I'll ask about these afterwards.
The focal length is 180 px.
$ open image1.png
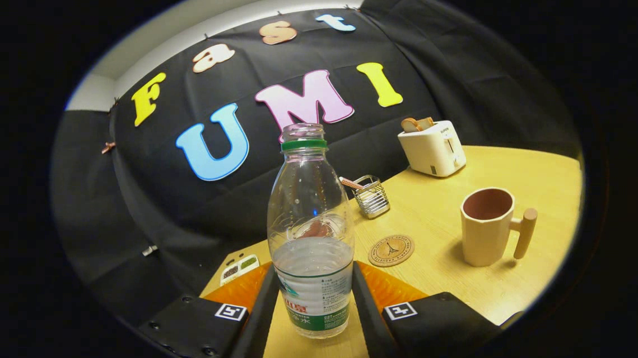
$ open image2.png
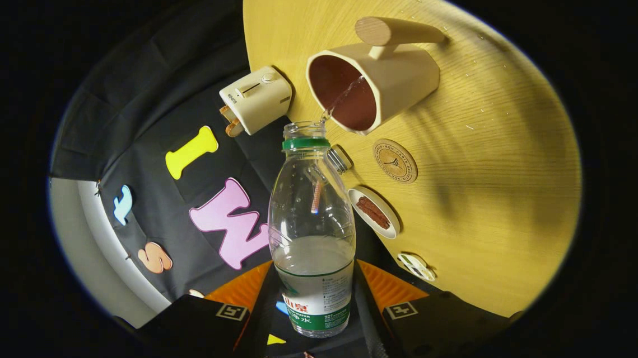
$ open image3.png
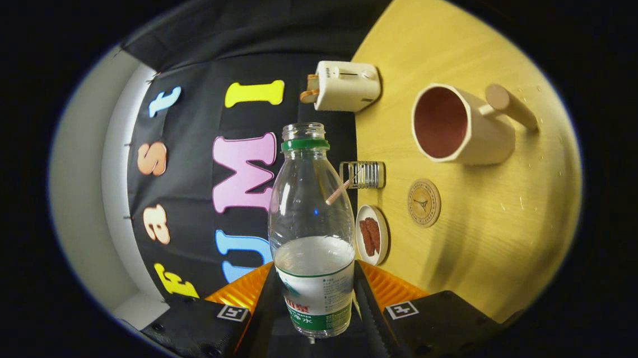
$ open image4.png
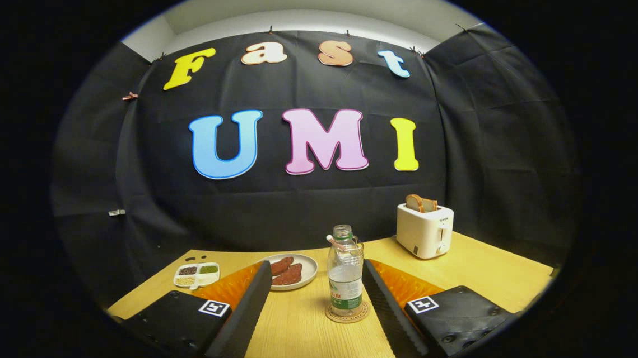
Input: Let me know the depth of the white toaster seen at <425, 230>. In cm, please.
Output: 43 centimeters
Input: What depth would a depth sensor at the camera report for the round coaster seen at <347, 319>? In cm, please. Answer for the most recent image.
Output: 23 centimeters
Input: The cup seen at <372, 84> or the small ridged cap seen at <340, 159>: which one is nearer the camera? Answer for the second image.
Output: the cup
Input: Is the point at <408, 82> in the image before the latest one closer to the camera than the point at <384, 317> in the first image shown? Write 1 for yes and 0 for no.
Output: 0
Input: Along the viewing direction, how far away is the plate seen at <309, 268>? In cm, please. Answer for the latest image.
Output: 45 centimeters
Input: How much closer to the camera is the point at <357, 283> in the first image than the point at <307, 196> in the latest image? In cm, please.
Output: 56 centimeters
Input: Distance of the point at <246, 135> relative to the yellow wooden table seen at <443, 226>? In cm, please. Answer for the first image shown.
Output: 67 centimeters
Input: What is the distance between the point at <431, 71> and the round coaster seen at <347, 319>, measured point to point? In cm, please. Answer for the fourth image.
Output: 154 centimeters
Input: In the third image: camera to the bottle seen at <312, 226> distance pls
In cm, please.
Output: 10 centimeters
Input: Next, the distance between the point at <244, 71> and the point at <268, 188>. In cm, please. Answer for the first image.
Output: 59 centimeters
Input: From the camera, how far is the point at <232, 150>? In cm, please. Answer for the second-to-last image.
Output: 67 centimeters
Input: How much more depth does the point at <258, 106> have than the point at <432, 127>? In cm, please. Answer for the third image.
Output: 53 centimeters
